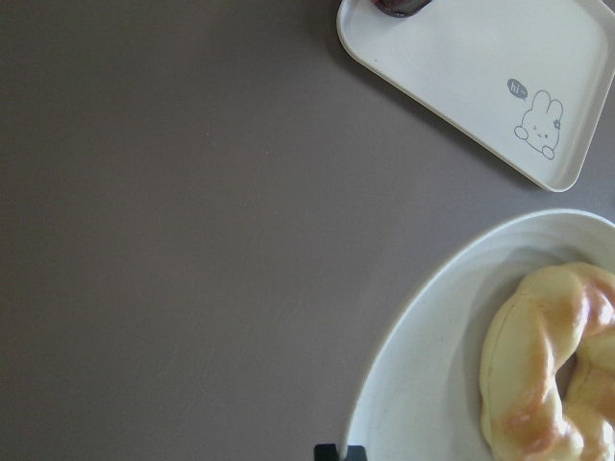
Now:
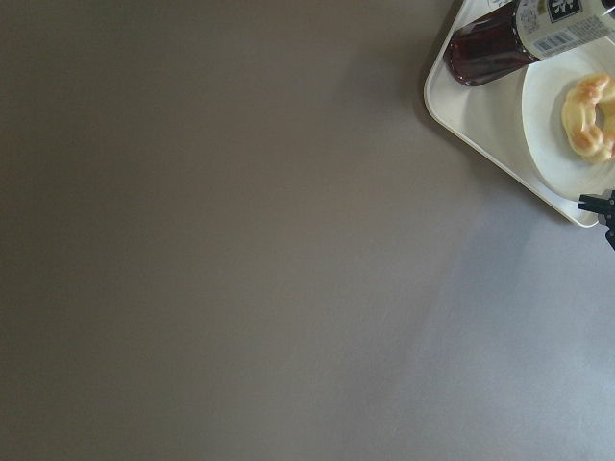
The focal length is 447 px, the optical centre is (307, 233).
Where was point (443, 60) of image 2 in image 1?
out of view
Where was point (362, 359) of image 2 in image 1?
[272, 364]
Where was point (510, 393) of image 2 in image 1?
hidden
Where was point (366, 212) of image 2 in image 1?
[268, 177]
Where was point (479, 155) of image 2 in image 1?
[416, 104]
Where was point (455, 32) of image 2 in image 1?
out of view
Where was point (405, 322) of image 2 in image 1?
[328, 314]
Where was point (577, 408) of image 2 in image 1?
hidden
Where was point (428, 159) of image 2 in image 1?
[348, 110]
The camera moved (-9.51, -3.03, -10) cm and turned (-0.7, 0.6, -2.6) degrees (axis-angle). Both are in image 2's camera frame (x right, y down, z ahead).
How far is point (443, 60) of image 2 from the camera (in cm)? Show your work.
Match in image 1: out of view, so can't triangulate
Estimated depth ≈ 48.8 cm
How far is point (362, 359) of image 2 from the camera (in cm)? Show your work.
Match in image 1: (272, 364)
Lens distortion: small
Corrected for the turn = (272, 364) rotated by (0.7, -0.6, 2.6) degrees = (262, 356)
Shift in x = 262 − 362 = -100 px
Pixels from centre = 262 − 307 = -45 px
Depth = (focal length × move right − pixels from centre × move ahead) / shift = (447 × (-9.51) − (-45) × (-10)) / (-100) = (-4250.97 − 450) / (-100) = -4700.97 / (-100) = 47.0 cm
